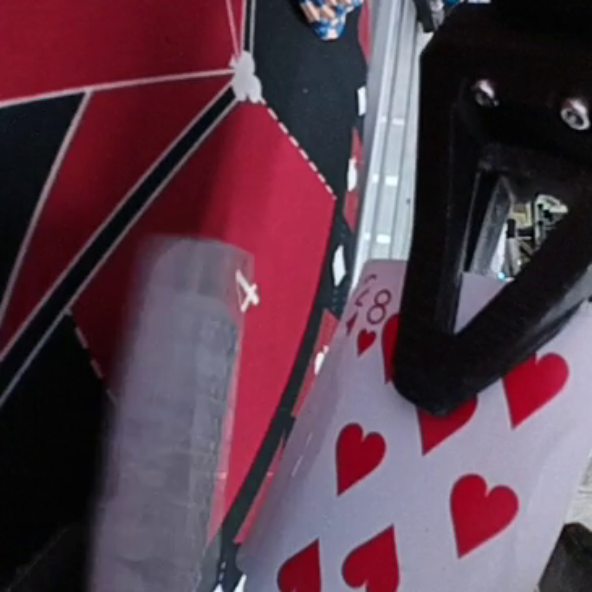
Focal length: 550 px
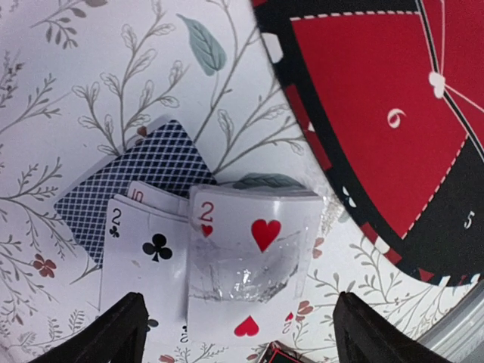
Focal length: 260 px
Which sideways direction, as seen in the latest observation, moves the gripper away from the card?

right

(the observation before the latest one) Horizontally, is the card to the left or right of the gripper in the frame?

right

